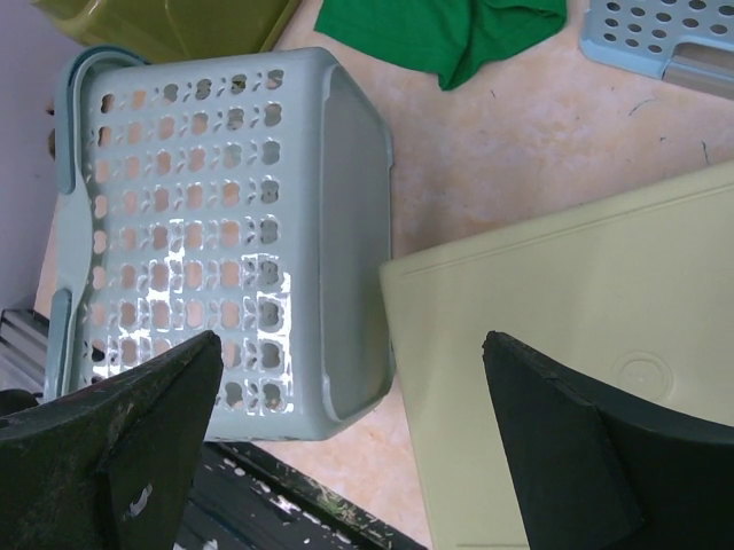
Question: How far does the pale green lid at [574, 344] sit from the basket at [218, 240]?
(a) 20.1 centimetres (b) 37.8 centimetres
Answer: a

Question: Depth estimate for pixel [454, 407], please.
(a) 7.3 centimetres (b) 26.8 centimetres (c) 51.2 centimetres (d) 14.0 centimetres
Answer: b

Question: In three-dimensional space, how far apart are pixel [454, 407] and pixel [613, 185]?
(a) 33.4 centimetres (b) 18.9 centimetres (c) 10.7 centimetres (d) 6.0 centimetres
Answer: b

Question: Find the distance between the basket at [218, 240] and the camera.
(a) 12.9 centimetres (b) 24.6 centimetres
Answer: b

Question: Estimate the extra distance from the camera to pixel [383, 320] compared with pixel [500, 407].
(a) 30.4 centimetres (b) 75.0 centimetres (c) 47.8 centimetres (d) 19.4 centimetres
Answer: d

